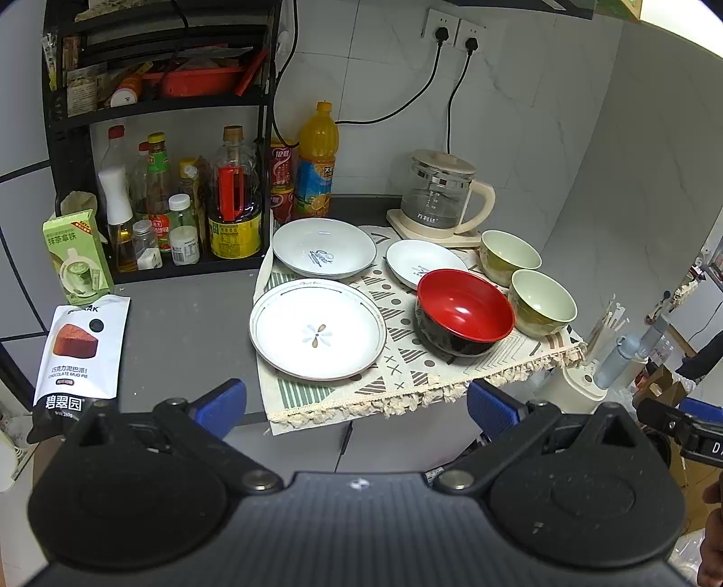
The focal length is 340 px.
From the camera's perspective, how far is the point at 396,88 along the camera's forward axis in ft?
2.128

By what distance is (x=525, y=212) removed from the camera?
1074 millimetres

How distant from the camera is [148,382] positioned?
0.391 m

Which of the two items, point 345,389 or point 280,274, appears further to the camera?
point 280,274

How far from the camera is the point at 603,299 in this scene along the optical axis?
1.006 meters

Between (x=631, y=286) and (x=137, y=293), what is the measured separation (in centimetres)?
139.9

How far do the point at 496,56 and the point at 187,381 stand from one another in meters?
0.972

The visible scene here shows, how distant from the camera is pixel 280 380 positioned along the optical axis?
0.430 m

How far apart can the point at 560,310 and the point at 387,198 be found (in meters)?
0.502

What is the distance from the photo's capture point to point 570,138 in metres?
0.898

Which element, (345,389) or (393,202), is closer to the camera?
(345,389)

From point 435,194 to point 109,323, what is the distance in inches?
26.08

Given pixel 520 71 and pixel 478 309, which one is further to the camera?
pixel 520 71

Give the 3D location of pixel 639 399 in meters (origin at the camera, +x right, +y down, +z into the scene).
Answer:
(1.176, 0.405, 0.995)

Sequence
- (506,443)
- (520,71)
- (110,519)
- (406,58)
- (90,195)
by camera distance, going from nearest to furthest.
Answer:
(110,519) < (506,443) < (90,195) < (406,58) < (520,71)

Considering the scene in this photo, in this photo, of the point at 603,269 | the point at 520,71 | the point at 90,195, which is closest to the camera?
the point at 90,195

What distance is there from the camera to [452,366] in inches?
19.85

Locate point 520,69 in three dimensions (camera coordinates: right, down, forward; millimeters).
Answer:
(445, -640, 678)

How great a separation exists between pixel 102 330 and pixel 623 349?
47.91 inches

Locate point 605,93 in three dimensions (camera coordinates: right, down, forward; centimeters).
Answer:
(89.8, -75.9, 79.0)

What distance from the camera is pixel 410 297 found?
60.9 centimetres

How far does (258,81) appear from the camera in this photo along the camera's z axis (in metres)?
0.440

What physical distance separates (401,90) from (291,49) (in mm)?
277
